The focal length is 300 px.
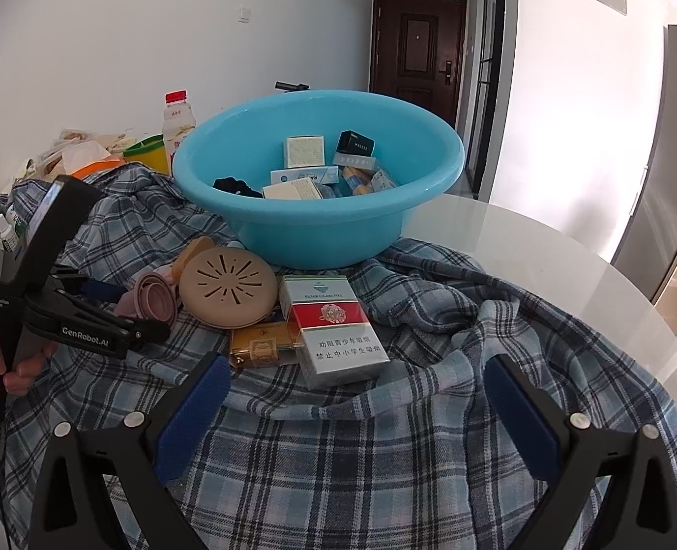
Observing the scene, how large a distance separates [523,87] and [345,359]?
1533mm

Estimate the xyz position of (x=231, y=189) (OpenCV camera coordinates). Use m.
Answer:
(-0.114, -0.090, 0.297)

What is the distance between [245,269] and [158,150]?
1.635 feet

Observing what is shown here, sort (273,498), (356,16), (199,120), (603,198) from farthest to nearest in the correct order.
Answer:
(356,16)
(603,198)
(199,120)
(273,498)

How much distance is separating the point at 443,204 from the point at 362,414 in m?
0.393

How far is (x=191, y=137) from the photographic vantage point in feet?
0.939

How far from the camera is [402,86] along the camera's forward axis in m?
3.418

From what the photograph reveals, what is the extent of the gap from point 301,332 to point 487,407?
0.456 feet

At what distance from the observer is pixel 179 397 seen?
3.05 inches

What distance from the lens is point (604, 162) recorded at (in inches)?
41.43

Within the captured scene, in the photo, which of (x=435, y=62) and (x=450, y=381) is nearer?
(x=450, y=381)

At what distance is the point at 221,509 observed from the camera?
130mm

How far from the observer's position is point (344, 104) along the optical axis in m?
0.389

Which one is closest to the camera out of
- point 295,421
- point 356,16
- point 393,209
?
point 295,421

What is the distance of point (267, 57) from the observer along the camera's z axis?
131.1 centimetres

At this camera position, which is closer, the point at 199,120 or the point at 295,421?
the point at 295,421

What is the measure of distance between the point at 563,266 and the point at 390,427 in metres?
0.337

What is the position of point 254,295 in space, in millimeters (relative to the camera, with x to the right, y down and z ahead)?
(-65, 16, 229)

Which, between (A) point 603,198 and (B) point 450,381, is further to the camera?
(A) point 603,198

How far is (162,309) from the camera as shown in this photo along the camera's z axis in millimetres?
235

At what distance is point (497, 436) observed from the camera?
0.155m

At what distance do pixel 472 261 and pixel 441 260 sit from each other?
0.036 meters

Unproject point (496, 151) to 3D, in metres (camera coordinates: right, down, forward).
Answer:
(0.824, -0.649, 1.337)
